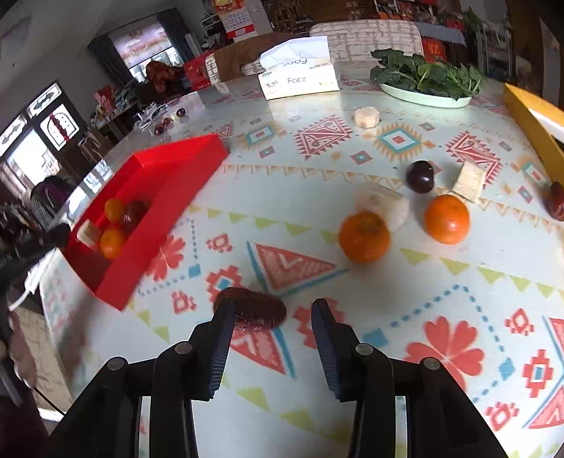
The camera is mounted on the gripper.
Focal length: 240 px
Prompt: Quick one: the worktop at (408, 323) or pixel (222, 349), which is farther out from the camera? Answer in a sentence.
Response: My answer is the worktop at (408, 323).

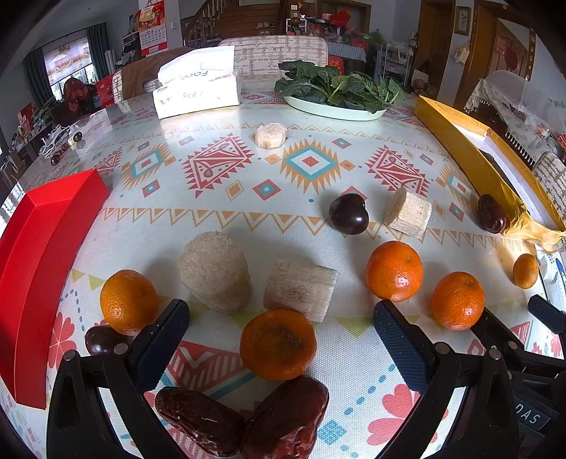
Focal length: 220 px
Prompt: Quick one: pixel (382, 64) or the cloth at (311, 197), which is farther out from the camera? Answer in a sentence.
Response: My answer is pixel (382, 64).

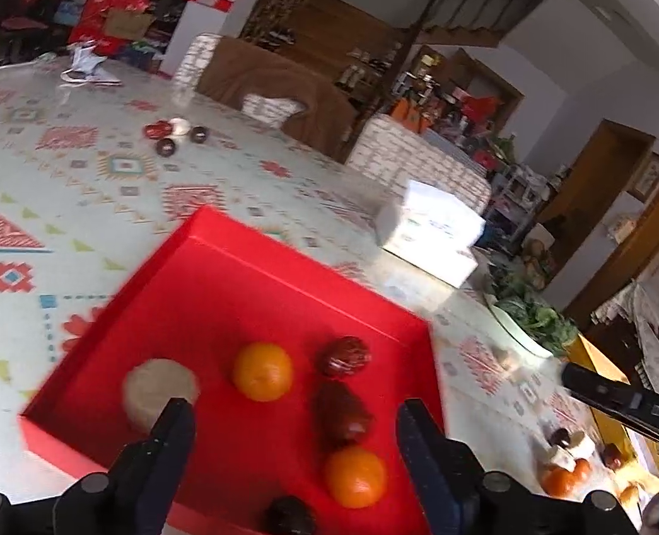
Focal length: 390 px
Prompt: Quick one: the red tray at (234, 281) or the dark fruit at (291, 517), which is farther out from the camera? Answer in a sentence.
Response: My answer is the red tray.

